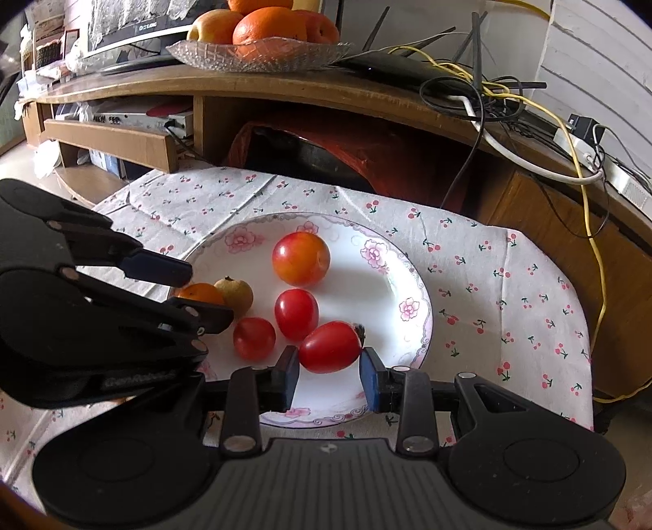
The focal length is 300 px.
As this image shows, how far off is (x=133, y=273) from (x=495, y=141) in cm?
30.4

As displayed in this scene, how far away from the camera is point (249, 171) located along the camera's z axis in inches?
14.41

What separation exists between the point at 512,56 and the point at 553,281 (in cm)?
50.0

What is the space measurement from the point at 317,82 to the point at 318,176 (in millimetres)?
169

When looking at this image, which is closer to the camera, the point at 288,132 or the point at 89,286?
the point at 89,286

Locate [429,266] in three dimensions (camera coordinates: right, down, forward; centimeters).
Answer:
(9.6, -1.6, 27.9)

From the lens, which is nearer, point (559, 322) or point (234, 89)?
point (559, 322)

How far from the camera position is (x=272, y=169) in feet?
1.375

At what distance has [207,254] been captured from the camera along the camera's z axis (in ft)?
0.729

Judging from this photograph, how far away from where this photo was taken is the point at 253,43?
0.228 metres

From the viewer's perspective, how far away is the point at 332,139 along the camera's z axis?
0.367 metres

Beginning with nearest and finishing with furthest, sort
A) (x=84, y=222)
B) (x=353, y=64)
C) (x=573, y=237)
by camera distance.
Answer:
(x=84, y=222) < (x=573, y=237) < (x=353, y=64)

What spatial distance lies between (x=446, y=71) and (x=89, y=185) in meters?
0.840

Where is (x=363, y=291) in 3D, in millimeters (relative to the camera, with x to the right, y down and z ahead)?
(27, 7, 236)

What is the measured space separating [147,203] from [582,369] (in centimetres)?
49.1

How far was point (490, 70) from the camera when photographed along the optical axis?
1.442ft

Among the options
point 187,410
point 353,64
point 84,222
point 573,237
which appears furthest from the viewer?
point 353,64

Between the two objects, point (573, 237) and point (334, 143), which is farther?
point (334, 143)

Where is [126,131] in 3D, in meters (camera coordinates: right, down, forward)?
(-0.315, -0.237, 0.351)

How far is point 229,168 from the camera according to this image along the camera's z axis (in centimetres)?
36.7

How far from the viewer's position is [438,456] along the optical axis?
52 mm

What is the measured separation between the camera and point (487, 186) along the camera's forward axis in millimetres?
392

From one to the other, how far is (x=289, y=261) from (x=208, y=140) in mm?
285
